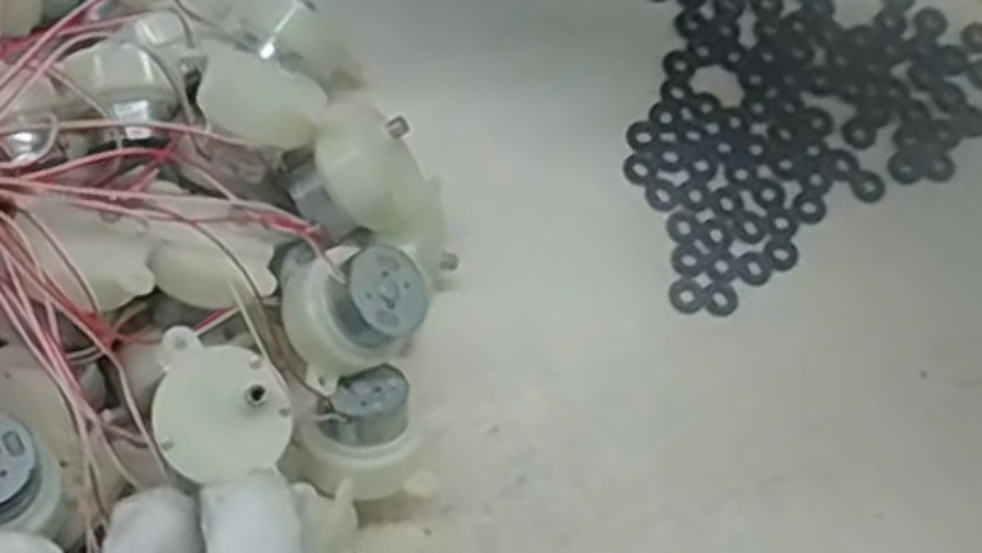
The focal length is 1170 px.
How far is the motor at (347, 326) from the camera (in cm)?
30.2
